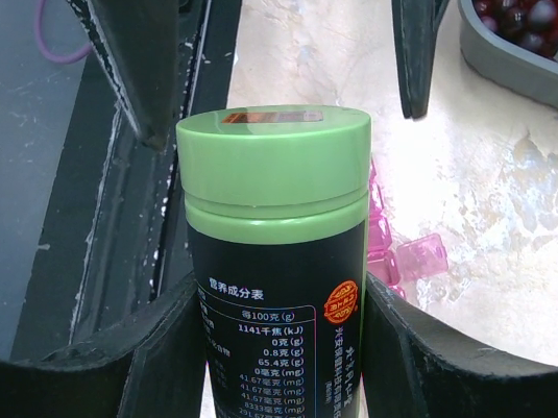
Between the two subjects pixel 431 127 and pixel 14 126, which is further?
pixel 14 126

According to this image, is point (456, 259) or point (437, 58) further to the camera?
point (437, 58)

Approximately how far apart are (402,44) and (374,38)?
321 mm

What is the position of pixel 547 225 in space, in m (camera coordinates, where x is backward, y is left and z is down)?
(-0.321, -0.215, 0.013)

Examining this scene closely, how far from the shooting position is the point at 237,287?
0.098m

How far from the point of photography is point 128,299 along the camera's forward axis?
0.344 metres

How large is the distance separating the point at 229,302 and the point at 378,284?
4.9 centimetres

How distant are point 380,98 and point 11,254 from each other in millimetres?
359

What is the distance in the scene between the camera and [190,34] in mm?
421

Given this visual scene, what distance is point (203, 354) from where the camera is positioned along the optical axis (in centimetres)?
12.3

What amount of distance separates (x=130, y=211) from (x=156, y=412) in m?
0.309

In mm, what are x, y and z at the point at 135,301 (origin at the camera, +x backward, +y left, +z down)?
(-343, 121, 78)

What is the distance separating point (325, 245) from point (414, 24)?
5.8 centimetres

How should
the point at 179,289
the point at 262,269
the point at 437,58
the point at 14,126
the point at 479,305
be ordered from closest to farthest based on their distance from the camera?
the point at 262,269
the point at 179,289
the point at 479,305
the point at 437,58
the point at 14,126

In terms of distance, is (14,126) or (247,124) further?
(14,126)

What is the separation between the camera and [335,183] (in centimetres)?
9.1

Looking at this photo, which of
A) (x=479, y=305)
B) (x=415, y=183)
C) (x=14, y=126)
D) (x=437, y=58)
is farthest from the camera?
(x=14, y=126)

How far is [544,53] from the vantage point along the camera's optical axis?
0.324m

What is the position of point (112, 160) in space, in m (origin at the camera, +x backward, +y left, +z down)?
(-0.384, 0.154, -0.045)

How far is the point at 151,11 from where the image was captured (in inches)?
5.72

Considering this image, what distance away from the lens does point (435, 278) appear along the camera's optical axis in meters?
0.320

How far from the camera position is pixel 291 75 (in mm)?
394

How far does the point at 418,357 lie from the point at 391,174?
288 mm
